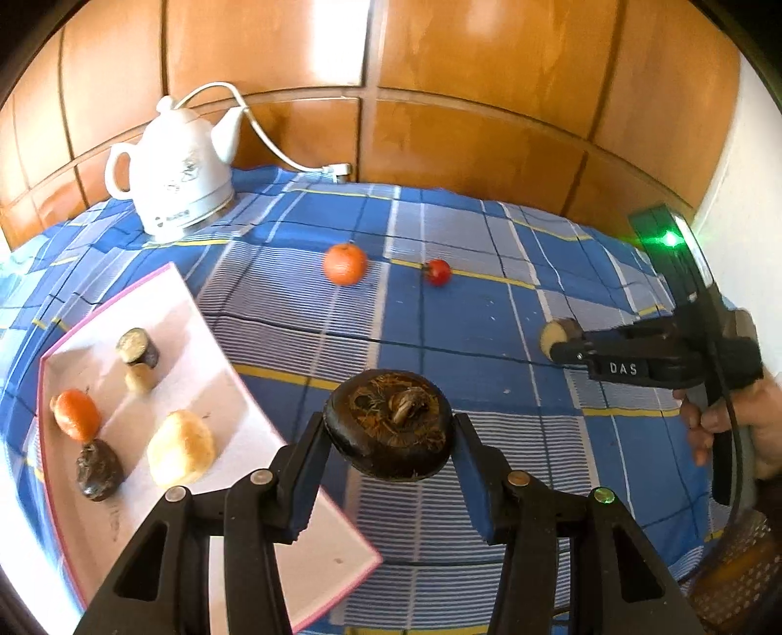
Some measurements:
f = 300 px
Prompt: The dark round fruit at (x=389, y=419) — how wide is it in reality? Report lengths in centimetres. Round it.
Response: About 5 centimetres.

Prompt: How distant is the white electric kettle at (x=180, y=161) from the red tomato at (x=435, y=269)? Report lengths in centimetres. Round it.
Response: About 33 centimetres.

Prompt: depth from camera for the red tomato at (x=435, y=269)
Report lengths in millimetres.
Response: About 277 millimetres.

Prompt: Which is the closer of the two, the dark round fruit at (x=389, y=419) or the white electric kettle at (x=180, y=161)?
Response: The dark round fruit.

